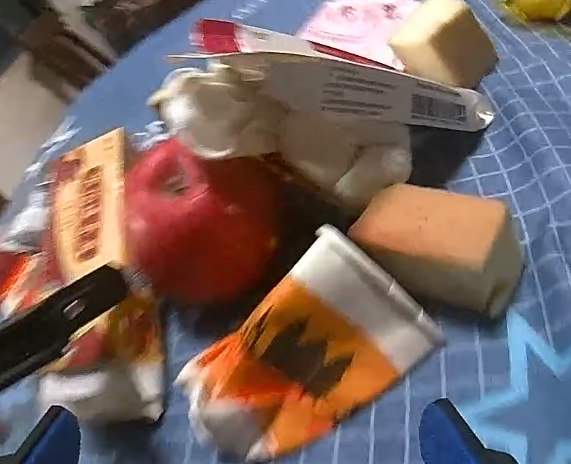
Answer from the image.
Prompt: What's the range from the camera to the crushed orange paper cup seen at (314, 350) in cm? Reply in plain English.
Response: Relative to the camera, the crushed orange paper cup seen at (314, 350) sits at a depth of 15.6 cm.

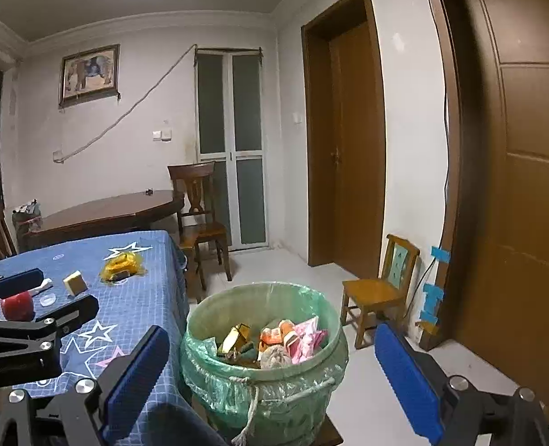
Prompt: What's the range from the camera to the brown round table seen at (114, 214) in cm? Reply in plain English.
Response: Relative to the camera, the brown round table seen at (114, 214) sits at a depth of 125.5 cm.

